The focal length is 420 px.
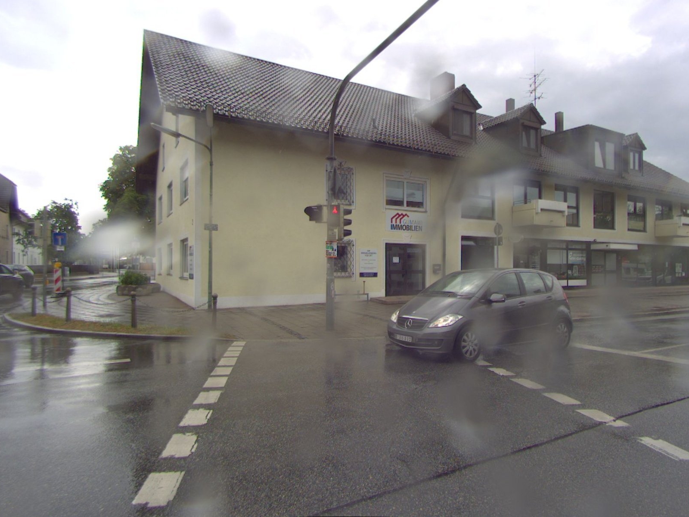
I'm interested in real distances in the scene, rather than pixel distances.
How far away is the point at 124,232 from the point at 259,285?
684 inches

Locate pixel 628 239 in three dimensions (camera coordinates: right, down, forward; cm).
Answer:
(1770, -116, 2642)

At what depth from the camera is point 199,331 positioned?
9743 mm

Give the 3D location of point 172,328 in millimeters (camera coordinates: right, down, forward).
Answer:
(-4034, 1574, 9920)

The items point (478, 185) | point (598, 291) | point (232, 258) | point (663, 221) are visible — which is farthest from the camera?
point (663, 221)

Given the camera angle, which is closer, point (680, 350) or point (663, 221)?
point (680, 350)

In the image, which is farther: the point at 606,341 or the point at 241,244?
the point at 241,244

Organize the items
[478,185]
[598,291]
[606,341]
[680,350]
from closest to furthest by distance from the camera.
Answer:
[680,350]
[606,341]
[478,185]
[598,291]

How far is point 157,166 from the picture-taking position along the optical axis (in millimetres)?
23463

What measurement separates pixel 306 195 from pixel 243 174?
2471 mm

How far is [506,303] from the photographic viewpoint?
24.7 feet

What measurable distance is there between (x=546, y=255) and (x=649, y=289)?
7.32 m

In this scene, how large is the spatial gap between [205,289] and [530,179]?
1731 cm

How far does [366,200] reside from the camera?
17.1 m

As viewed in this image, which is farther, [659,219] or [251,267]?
[659,219]

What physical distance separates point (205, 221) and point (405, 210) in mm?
8352

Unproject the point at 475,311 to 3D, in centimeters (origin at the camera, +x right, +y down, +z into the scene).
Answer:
(229, 89, 741)

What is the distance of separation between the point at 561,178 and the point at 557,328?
58.0 ft

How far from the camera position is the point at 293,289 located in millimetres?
15529

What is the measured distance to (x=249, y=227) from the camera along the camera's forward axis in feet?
48.4

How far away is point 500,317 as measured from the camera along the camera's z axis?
7436mm

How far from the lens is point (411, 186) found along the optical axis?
18921mm

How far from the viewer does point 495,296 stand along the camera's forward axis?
24.9 ft
